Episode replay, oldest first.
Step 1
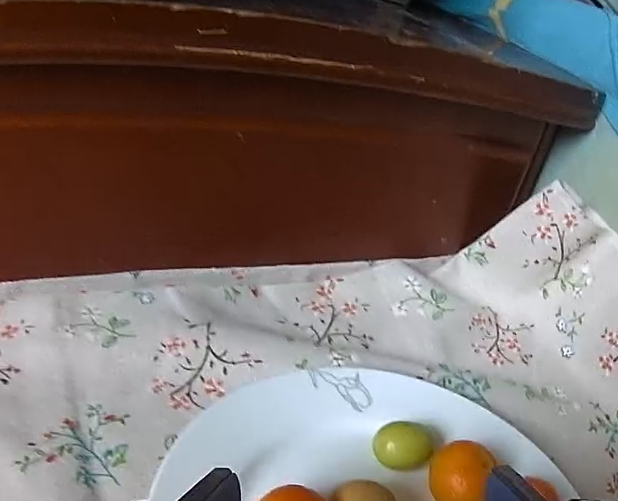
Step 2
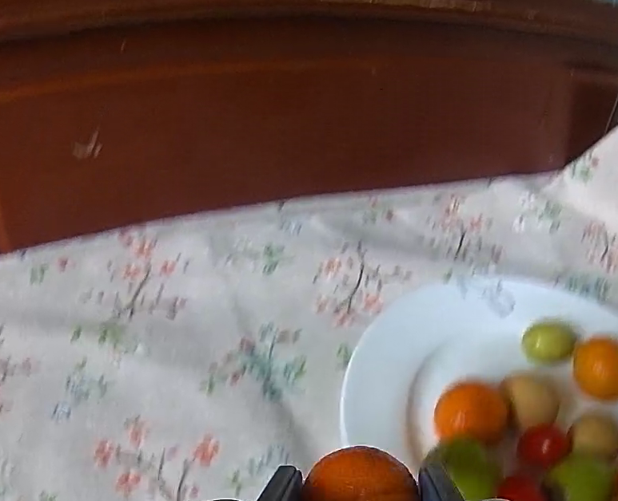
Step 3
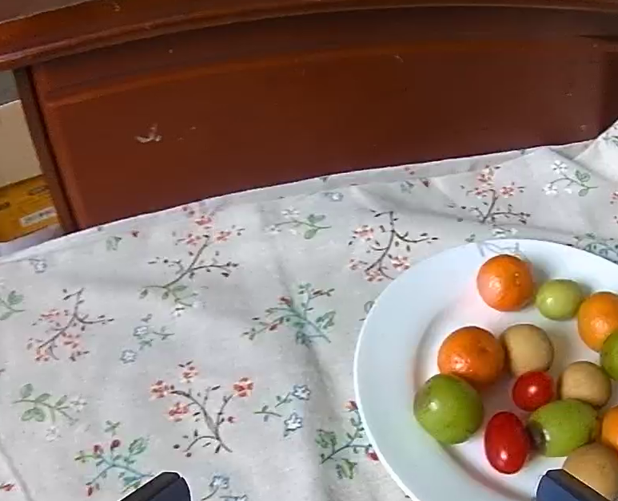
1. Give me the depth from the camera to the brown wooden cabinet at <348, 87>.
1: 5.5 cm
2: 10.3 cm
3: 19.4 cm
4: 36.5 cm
4
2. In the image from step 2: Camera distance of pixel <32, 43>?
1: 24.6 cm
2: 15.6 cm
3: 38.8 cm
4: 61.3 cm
1
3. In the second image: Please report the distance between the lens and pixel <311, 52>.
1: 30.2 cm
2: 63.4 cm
1
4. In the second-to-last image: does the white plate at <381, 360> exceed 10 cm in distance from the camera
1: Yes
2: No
1
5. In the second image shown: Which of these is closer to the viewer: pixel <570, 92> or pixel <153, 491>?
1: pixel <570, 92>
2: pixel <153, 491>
2
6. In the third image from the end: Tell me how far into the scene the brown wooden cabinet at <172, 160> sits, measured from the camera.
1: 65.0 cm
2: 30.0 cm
2
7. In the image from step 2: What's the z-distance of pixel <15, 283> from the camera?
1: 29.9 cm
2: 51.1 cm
1
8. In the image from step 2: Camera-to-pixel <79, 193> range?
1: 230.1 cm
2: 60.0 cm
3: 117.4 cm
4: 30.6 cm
4
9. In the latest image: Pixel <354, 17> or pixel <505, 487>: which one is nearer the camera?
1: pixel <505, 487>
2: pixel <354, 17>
1
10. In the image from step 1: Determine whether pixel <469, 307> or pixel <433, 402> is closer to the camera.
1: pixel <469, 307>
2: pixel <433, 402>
2
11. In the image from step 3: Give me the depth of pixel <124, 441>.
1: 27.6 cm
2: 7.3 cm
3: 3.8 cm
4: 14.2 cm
1
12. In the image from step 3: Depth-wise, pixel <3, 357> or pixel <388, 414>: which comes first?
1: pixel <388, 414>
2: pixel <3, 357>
1
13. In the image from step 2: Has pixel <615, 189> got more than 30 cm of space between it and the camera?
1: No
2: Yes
2
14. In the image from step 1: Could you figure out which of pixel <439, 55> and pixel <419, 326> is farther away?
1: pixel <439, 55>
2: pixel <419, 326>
2
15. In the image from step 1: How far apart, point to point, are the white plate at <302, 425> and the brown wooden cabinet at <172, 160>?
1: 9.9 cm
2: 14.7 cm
2
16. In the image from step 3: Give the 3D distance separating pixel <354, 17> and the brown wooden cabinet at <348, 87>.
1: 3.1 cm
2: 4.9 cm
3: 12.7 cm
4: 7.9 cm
2
